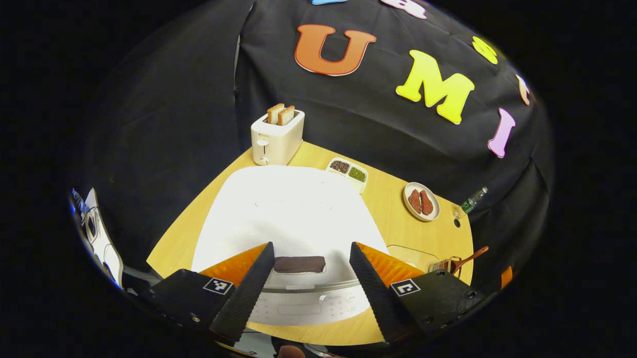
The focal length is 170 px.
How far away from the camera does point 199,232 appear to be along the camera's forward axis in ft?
0.961

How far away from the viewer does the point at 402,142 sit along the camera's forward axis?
0.619 m

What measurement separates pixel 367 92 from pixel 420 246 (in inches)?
25.49

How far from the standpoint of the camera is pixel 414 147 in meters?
0.616

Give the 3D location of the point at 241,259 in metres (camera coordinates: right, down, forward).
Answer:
(-0.064, 0.075, 0.108)

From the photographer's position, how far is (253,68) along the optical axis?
1.677 ft

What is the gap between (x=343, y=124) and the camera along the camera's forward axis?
64.0cm

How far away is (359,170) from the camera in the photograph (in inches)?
23.61

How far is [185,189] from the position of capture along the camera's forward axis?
0.613 metres

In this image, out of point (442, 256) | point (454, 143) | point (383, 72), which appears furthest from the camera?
point (454, 143)

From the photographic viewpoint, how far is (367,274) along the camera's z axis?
0.100 metres

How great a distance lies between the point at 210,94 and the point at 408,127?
2.748ft

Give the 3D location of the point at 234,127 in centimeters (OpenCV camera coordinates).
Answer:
(-41.8, -29.1, 69.2)

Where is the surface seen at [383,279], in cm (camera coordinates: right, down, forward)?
(4.4, 7.7, 8.4)

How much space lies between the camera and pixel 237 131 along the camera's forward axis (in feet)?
2.390

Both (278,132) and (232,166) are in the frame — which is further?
(232,166)

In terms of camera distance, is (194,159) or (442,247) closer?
(442,247)

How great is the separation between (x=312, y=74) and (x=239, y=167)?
0.485m

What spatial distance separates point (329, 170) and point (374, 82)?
42.9cm

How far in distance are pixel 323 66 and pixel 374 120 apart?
0.328m

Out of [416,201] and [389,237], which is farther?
[416,201]

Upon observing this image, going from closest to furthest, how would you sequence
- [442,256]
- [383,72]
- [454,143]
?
[442,256] < [383,72] < [454,143]

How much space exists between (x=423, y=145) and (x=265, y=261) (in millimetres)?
737
